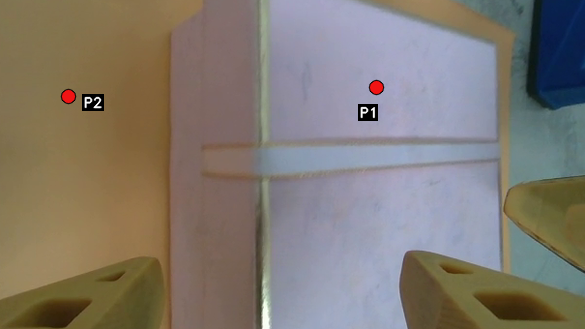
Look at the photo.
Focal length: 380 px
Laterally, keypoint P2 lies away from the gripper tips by 3.0 inches to the left.
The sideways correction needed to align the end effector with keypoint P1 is 1.4 inches to the right.
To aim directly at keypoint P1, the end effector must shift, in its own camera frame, up.
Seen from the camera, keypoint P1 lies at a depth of 5.3 inches.
